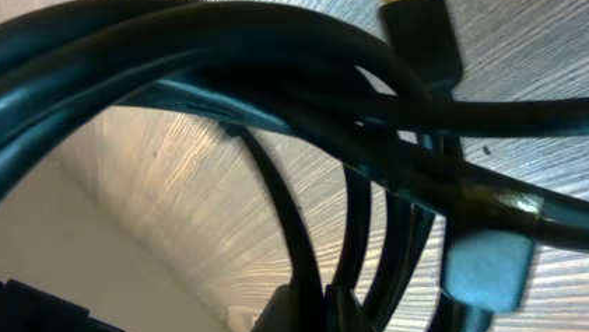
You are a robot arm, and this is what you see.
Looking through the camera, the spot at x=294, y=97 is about 7.4 centimeters away.
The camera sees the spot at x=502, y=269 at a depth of 7.9 centimeters.
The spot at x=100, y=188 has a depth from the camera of 72.1 centimeters.
